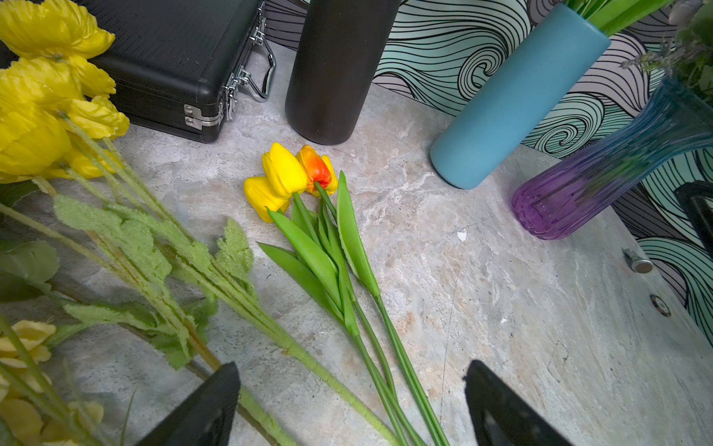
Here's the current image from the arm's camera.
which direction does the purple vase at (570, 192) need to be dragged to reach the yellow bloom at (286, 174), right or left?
left
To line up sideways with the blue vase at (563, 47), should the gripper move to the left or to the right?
right
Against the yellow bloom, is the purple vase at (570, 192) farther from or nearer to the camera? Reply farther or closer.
farther
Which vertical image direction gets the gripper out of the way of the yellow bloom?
down
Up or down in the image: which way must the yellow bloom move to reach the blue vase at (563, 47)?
up
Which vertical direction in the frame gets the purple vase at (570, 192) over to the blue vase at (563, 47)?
up
